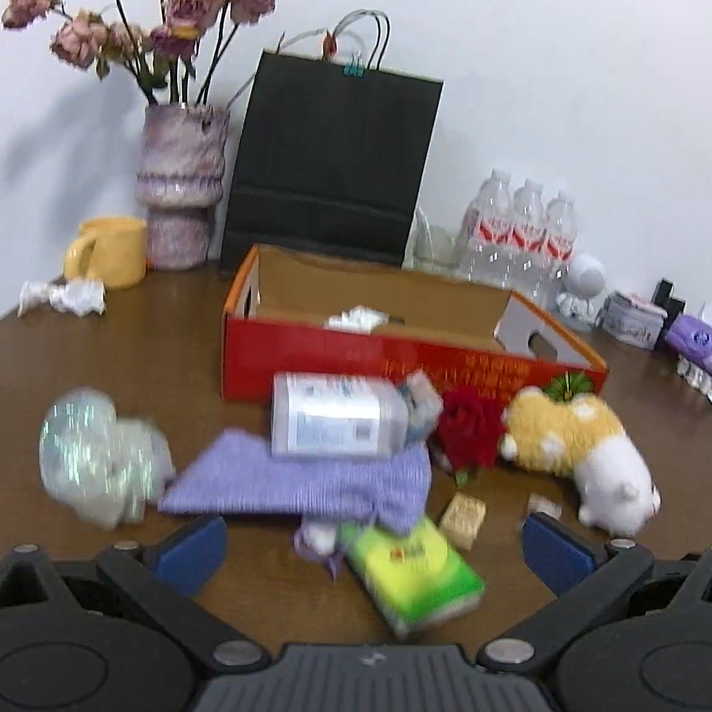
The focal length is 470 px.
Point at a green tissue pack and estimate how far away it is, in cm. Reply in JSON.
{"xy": [414, 568], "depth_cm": 22.1}
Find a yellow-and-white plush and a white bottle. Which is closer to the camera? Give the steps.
Yellow-and-white plush: pixel (582, 450), depth ~ 32.3 cm
White bottle: pixel (337, 415), depth ~ 28.5 cm
Compare the depths: 28.5 < 32.3
Closer to the camera: white bottle
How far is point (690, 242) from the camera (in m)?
0.790
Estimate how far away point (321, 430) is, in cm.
28.2
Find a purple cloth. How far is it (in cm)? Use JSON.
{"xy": [303, 477], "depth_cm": 24.9}
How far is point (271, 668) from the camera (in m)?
0.056
